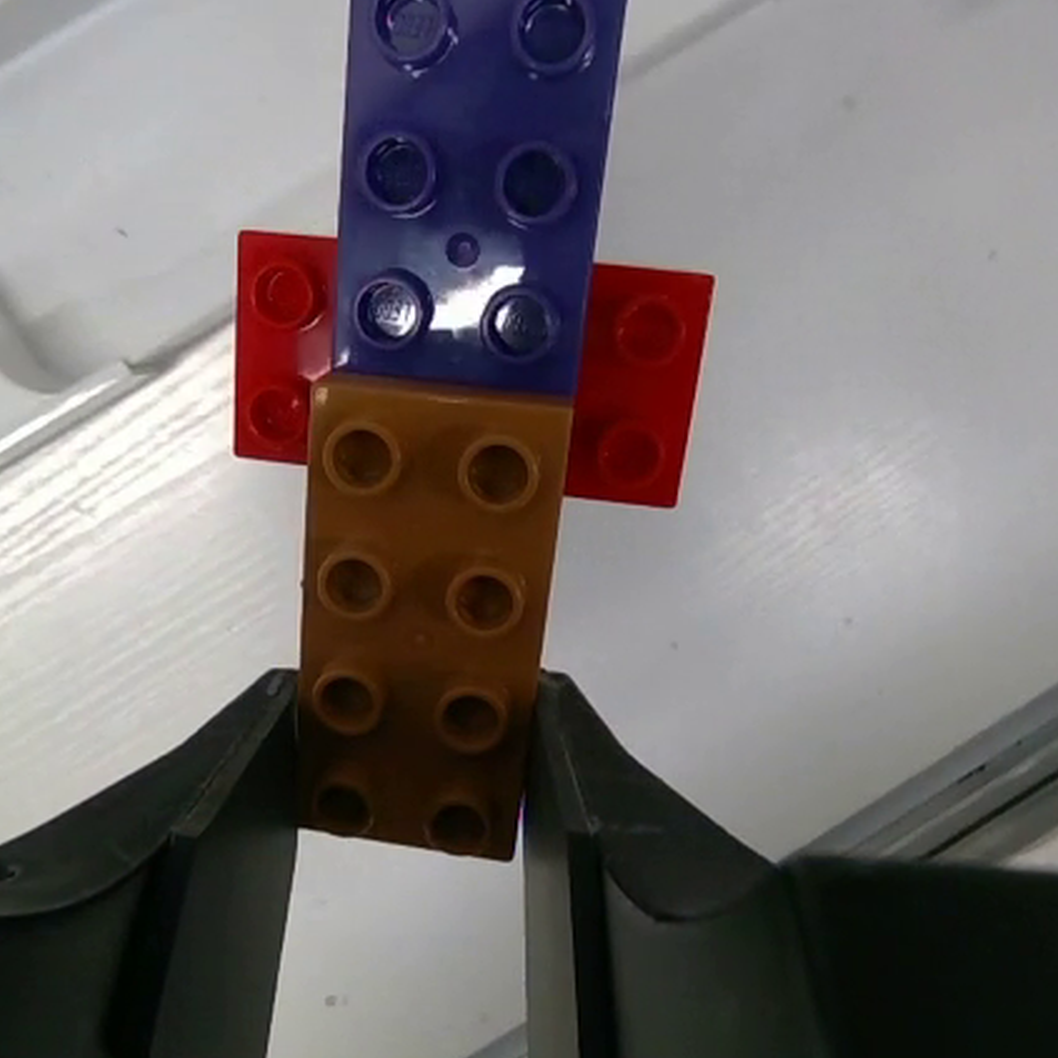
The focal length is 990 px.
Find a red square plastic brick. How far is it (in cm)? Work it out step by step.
Pixel: (283, 268)
Opposite edges: (279, 458), (287, 235)
Size in the image = √((287 - 279)² + (458 - 235)²) = 223 px
True size ≈ 3.0 cm
Distance = focal length · true size / size in the image = 990 · 3.0 / 223 = 13.3 cm
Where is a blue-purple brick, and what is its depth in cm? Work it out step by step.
Pixel: (478, 106)
Opposite edges: (344, 161), (601, 186)
Size in the image = √((601 - 344)² + (186 - 161)²) = 258 px
True size ≈ 3.0 cm
Distance = focal length · true size / size in the image = 990 · 3.0 / 258 = 11.5 cm
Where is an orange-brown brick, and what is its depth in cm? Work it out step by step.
Pixel: (433, 481)
Opposite edges: (303, 601), (541, 631)
Size in the image = √((541 - 303)² + (631 - 601)²) = 240 px
True size ≈ 3.0 cm
Distance = focal length · true size / size in the image = 990 · 3.0 / 240 = 12.4 cm
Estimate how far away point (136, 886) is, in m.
0.072
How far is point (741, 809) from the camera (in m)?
0.316
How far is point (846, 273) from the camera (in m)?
0.280
